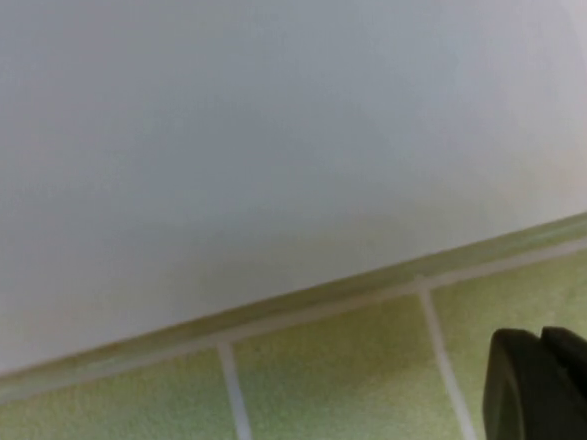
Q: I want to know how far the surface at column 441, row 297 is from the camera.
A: 175 mm
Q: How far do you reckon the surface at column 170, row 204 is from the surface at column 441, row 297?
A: 82 mm
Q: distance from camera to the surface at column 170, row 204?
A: 168 mm
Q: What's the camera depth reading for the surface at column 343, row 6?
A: 196 mm
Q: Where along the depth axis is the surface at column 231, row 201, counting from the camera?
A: 171 mm
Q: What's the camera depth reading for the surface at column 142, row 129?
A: 172 mm
